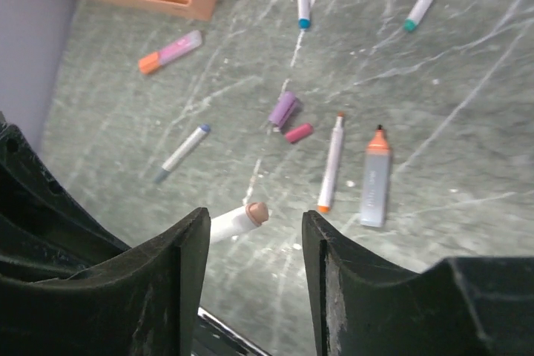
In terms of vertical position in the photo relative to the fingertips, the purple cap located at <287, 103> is further up.
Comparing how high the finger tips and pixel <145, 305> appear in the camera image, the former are higher.
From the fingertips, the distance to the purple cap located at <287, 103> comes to 0.245 metres.
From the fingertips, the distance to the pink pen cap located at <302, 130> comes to 0.236 metres.
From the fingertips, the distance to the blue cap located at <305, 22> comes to 0.310 metres.
